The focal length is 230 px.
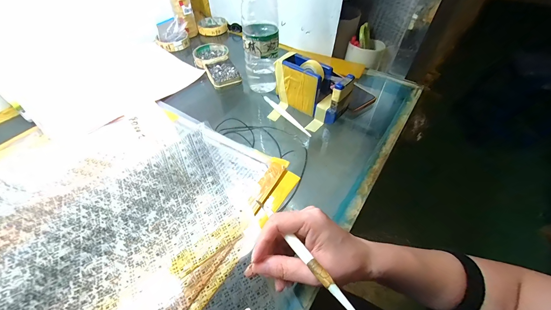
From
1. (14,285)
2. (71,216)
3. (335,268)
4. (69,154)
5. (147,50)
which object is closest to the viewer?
(335,268)

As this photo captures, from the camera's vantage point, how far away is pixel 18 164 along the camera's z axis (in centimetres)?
35.0

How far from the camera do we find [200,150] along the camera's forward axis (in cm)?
32.2

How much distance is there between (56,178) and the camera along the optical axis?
1.096ft

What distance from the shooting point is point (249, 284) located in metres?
0.228

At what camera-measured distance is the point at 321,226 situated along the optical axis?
21.9cm

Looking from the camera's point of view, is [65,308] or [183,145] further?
[183,145]

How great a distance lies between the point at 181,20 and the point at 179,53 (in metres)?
0.090

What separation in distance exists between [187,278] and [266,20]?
0.414 metres

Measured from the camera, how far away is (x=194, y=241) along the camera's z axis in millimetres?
263

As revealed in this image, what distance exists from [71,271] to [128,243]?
5.9 cm

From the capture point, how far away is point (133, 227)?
285 millimetres

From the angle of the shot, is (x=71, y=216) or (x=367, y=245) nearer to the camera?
(x=367, y=245)

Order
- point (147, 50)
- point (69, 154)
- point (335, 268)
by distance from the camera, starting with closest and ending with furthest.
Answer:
point (335, 268) < point (69, 154) < point (147, 50)

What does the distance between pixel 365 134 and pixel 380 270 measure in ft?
1.534

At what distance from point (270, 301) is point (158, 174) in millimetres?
221

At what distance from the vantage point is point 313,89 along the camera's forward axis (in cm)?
38.4

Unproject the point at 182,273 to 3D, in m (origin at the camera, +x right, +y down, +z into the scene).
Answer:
(-0.100, 0.126, 0.249)

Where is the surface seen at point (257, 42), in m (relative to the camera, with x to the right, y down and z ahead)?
(-0.031, -0.193, 0.399)

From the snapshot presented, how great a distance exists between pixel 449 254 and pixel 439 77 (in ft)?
2.827

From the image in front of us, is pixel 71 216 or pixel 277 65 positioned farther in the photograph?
pixel 277 65

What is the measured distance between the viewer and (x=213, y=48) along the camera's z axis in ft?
1.927

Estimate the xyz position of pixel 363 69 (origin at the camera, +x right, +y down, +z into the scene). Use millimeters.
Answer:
(203, -197, 536)
